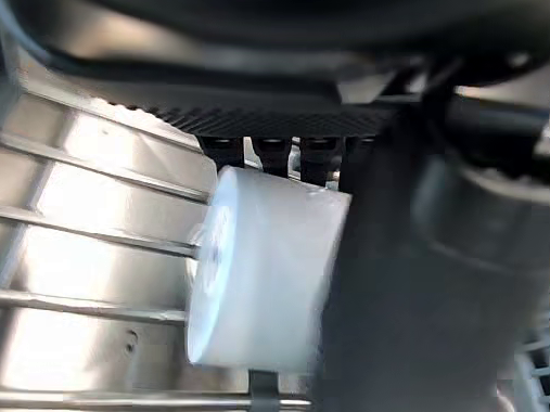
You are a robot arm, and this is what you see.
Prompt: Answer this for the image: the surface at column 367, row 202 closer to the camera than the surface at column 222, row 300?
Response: yep

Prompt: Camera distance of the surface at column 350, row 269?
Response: 6.4 cm

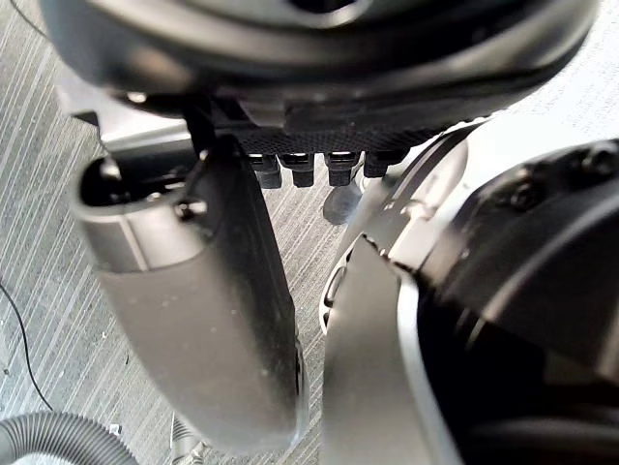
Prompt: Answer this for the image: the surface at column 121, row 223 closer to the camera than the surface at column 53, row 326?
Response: yep

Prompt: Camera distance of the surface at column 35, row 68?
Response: 61.7 cm

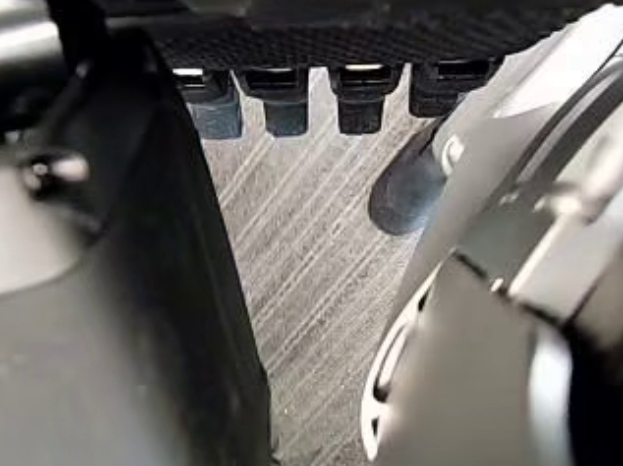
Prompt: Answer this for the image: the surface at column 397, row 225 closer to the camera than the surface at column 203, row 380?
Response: nope

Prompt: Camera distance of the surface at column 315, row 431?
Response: 66.0 cm

